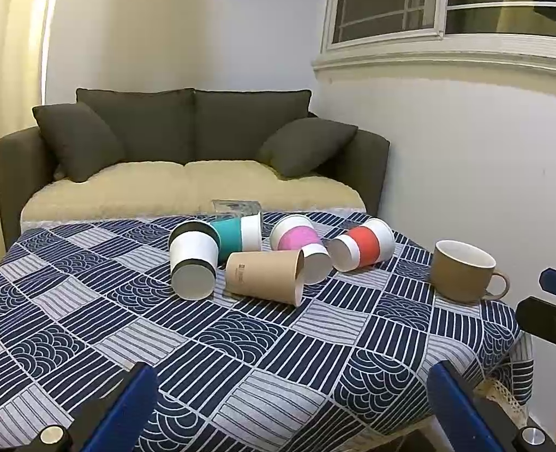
[INFO] depth at the point at column 155, row 443 (cm): 21.1
[INFO] sensor-to-point at column 271, row 385 distance (cm): 27.3
[INFO] the black-banded cup at column 193, row 262 or the patterned tablecloth at column 239, row 365 in front: patterned tablecloth
[INFO] camera range gap the brown mug at column 462, row 271 over the point at column 387, row 378 (cm): 12.1
[INFO] the point at column 97, row 97 observed depth (cm): 122.0
[INFO] range to the point at column 416, row 348 (cm): 32.9
[INFO] camera proximity the point at column 513, row 326 vs the point at column 71, row 111: point at column 513, row 326
[INFO] direct distance the black-banded cup at column 193, row 262–the brown mug at column 462, row 271 (cm): 35.6
